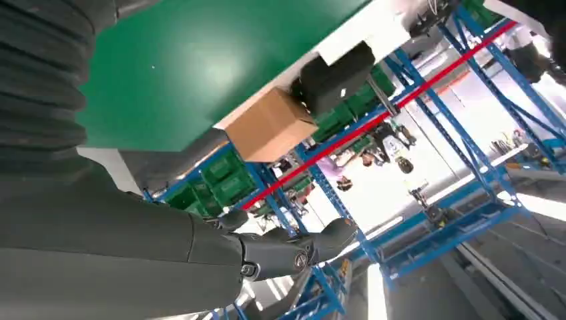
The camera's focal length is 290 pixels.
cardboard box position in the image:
column 271, row 123
